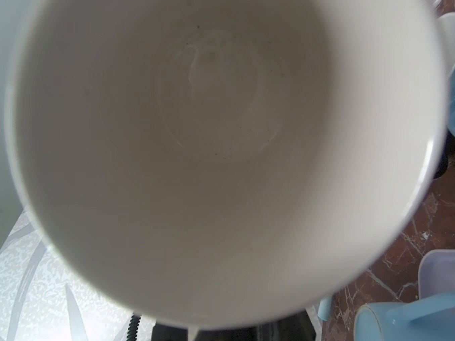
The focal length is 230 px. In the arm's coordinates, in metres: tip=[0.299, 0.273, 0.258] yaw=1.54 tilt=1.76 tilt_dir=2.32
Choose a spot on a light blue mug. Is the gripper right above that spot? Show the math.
Light blue mug: at (424, 324)
Going straight down, the gripper lands: right of the image
Offset right in the image ≈ -0.012 m
Offset up in the image ≈ 0.144 m
Image right, in the arm's axes = (cos(yaw), sin(yaw)) = (cos(1.54), sin(1.54)) = (0.031, 1.000)
Image up, in the arm's axes = (-sin(yaw), cos(yaw)) = (-1.000, 0.031)
Move = offset right * image right + offset up * image up = -0.012 * (0.031, 1.000) + 0.144 * (-1.000, 0.031) = (-0.144, -0.008) m
New position = tip + move = (0.299, 0.273) + (-0.144, -0.008) = (0.155, 0.265) m
Distance to move = sqrt((-0.144)^2 + (-0.008)^2) = 0.144 m
Lined up (within 0.02 m)? 0.144 >= 0.02, so no
